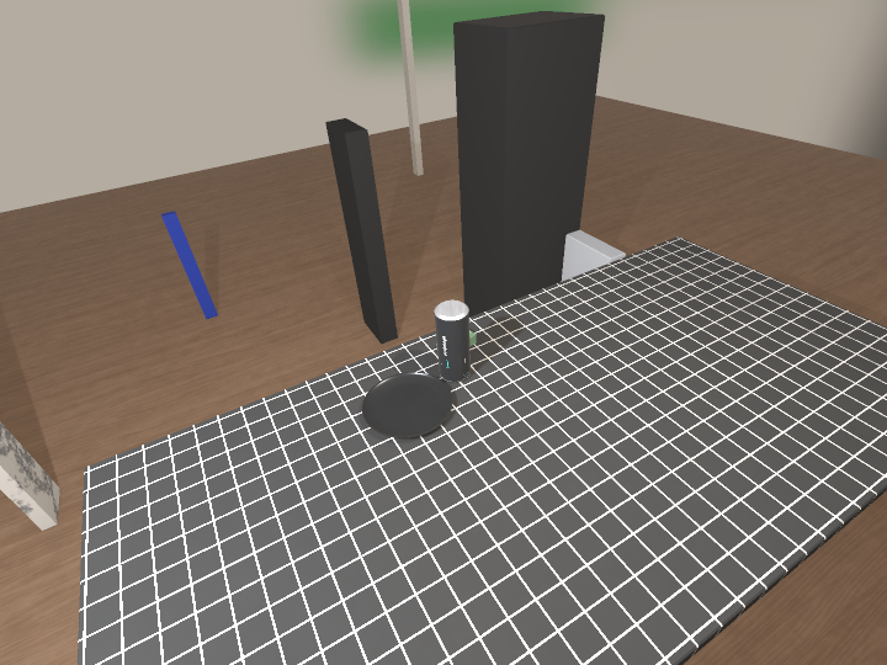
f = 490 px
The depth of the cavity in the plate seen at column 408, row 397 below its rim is 0.8 centimeters.
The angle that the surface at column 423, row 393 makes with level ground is 0 deg.
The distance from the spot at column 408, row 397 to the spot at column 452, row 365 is 8.8 centimeters.
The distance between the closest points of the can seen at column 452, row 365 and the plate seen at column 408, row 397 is 0.9 centimeters.
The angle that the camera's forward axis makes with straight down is 53 deg.
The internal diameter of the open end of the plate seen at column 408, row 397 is 14.0 centimeters.
